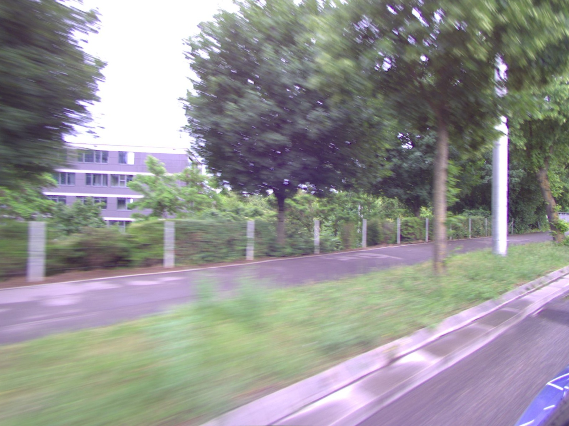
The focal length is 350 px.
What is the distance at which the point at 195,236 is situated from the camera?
351 inches

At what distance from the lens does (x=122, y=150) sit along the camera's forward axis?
56.1 metres

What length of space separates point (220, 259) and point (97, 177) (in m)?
55.5

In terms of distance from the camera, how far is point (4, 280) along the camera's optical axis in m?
6.36

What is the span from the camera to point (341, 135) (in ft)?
33.2

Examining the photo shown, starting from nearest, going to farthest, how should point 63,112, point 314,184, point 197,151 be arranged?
point 63,112
point 197,151
point 314,184

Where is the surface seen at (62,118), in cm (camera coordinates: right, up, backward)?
(-472, 194, -734)

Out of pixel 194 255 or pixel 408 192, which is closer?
pixel 194 255

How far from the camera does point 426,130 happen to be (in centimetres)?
928

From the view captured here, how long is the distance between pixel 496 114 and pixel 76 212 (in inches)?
1050

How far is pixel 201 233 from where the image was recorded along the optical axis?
8.75 meters

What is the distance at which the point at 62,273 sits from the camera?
6.90 metres

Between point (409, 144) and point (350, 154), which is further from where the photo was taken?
point (409, 144)

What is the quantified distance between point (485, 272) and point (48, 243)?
332 inches

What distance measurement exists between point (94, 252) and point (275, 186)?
5949 mm

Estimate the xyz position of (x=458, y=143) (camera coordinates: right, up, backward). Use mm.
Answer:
(4645, 1786, -9540)

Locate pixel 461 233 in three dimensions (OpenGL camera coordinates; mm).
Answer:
(9371, -1013, -18994)

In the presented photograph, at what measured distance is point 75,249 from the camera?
25.7 feet

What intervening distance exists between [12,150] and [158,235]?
316 centimetres

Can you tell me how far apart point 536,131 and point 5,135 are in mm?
19477

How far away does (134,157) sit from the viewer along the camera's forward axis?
185 feet

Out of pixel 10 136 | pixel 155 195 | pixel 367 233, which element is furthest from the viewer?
pixel 155 195

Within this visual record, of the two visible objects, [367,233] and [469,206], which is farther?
[469,206]
